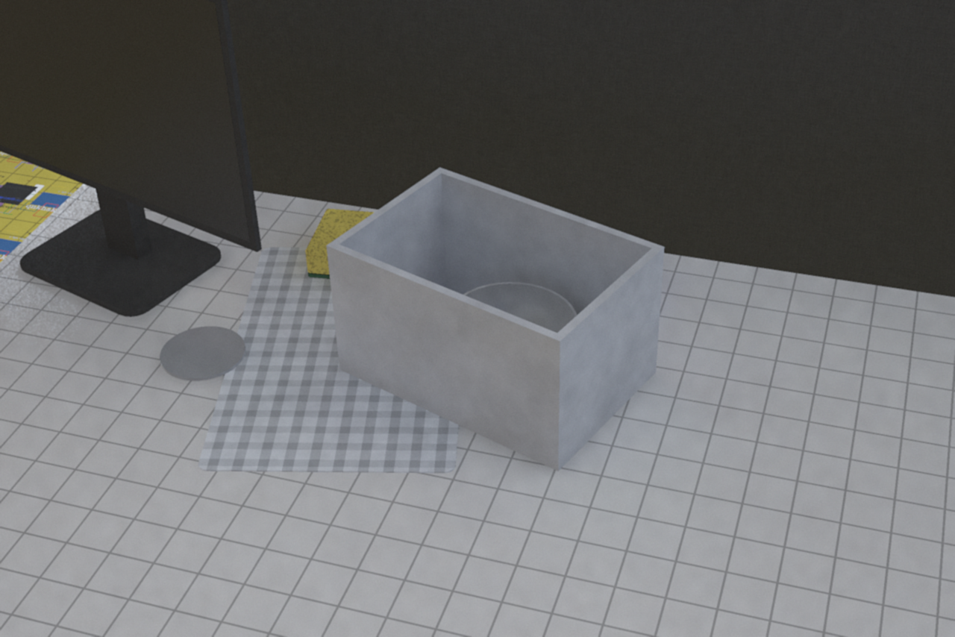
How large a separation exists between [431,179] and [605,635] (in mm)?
582

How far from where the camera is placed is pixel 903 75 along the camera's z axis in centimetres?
182.0

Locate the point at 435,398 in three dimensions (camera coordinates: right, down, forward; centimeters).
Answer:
(-4.6, 8.7, 149.6)

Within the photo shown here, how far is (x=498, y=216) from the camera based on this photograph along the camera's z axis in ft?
5.16

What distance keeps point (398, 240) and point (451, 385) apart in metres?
0.20

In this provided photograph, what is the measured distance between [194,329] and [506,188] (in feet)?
2.13

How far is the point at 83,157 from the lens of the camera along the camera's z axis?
169.1cm

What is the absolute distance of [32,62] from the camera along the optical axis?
1.65 m

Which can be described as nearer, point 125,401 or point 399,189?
point 125,401

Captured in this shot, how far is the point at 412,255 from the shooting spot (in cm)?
160.4

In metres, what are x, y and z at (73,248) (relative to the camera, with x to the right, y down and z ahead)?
(-0.523, -0.090, 1.781)

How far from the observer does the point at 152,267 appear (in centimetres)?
174.2

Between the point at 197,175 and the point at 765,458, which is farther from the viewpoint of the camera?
the point at 197,175

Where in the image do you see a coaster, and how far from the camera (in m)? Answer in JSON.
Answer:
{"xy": [202, 353], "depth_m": 1.602}

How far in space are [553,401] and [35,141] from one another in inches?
31.03

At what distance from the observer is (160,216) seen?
1858 mm

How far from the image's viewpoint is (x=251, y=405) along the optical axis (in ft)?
5.02

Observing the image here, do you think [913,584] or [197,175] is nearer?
[913,584]
